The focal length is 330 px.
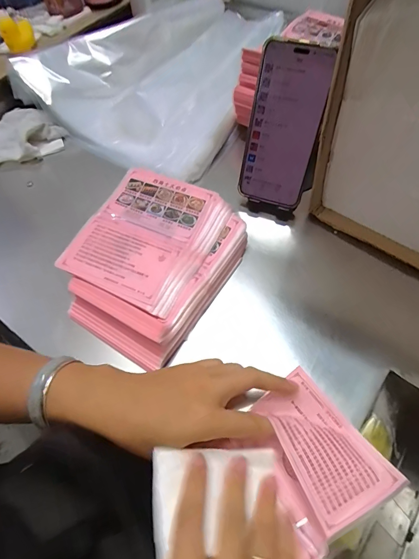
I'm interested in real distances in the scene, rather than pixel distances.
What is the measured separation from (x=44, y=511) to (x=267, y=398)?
9.94 inches

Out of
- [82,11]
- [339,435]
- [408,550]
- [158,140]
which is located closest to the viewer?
[339,435]

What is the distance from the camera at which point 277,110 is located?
35.2 centimetres

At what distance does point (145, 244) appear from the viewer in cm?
35.6

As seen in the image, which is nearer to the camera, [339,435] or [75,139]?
[339,435]

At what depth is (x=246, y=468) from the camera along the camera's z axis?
0.258 metres

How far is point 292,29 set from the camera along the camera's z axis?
0.463 m

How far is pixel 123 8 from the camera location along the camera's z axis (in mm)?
594

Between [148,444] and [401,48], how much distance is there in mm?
342

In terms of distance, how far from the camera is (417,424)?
0.422m

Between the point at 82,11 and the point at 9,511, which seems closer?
the point at 9,511

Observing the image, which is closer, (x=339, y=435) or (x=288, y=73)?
(x=339, y=435)

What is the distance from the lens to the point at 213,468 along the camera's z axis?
0.247 meters

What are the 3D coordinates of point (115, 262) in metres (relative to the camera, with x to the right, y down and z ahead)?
(-0.099, -0.018, 0.347)

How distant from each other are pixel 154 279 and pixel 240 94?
307mm

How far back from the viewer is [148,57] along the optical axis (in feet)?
1.859

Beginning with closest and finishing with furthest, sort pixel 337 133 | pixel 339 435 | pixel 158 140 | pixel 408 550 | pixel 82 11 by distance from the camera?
pixel 339 435
pixel 337 133
pixel 408 550
pixel 158 140
pixel 82 11

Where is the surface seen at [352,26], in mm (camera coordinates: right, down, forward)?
(105, -185, 241)

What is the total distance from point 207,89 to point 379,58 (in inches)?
12.73

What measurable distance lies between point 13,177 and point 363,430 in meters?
0.590

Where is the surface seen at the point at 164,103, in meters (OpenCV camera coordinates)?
(-0.069, -0.269, 0.504)

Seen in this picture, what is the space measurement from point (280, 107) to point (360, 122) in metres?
0.089

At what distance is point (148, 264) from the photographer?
1.114 ft
